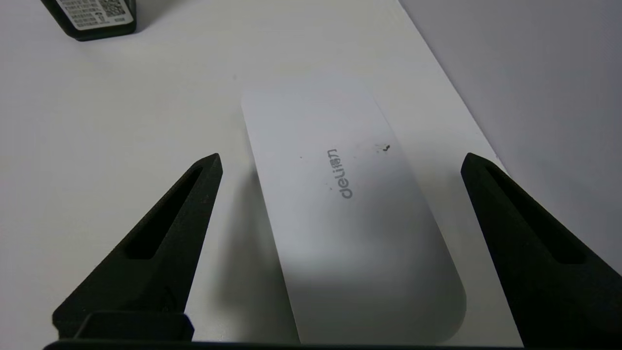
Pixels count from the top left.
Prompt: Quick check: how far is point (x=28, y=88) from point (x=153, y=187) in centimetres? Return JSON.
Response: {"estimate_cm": 10.9}

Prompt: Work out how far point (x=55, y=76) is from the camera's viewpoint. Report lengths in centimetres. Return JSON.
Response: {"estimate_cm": 20.2}

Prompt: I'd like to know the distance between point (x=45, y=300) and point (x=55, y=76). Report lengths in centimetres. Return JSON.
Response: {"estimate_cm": 14.2}

